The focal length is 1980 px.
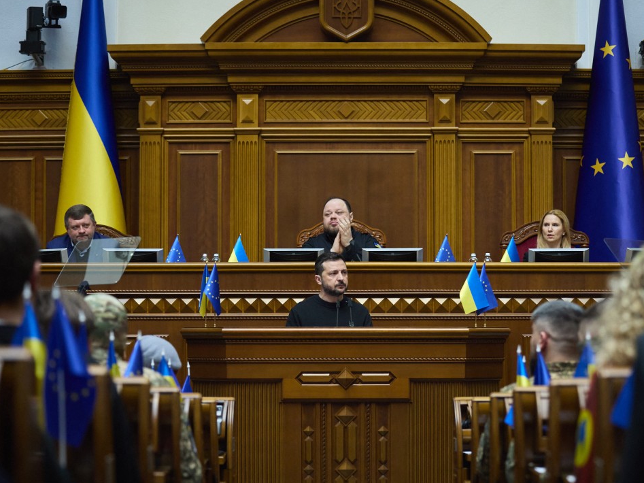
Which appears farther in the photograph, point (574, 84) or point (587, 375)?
point (574, 84)

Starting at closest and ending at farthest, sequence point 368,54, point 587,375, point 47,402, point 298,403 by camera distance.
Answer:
point 47,402, point 587,375, point 298,403, point 368,54

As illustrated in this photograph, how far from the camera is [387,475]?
999 centimetres

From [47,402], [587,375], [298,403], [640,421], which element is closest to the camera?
[640,421]

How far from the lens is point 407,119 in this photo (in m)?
18.6

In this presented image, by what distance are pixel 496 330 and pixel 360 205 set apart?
819 centimetres

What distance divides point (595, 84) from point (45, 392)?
1422 cm

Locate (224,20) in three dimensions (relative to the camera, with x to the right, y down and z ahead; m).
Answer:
(-0.90, -2.05, 18.39)

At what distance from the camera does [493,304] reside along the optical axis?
40.9 ft

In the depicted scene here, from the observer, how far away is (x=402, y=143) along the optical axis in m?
18.6

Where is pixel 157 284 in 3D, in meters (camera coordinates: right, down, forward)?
(-1.13, 0.30, 13.59)

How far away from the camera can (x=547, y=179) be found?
18.6 metres

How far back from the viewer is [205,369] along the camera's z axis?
1047 cm

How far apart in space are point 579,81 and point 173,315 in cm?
703

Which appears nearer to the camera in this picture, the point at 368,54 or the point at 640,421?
the point at 640,421

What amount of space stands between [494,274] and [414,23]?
5.46 metres

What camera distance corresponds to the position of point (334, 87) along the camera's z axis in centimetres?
1863

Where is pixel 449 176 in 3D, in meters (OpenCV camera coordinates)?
(1.19, -0.61, 18.47)

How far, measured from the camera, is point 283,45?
1817 cm

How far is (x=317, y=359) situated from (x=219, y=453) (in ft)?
4.94

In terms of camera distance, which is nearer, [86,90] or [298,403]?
[298,403]

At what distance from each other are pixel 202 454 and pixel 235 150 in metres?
11.1

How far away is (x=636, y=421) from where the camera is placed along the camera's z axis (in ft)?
12.4
